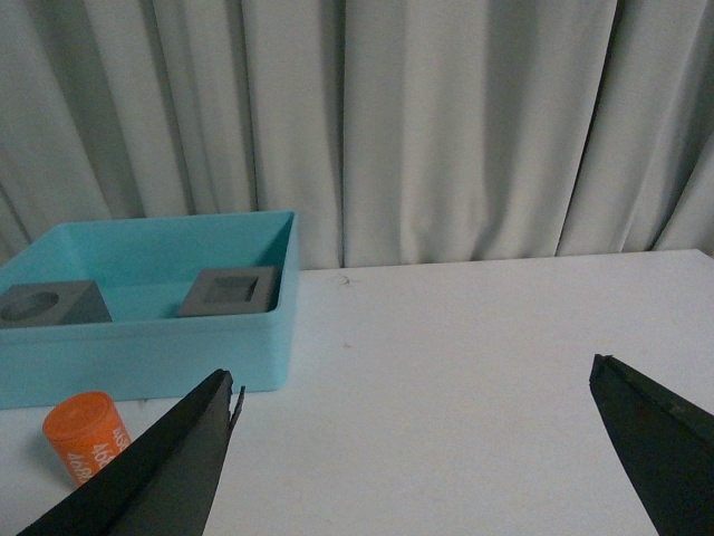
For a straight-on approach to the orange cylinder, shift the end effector 0.203 m left and 0.185 m down.
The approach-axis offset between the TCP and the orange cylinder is 0.140 m.
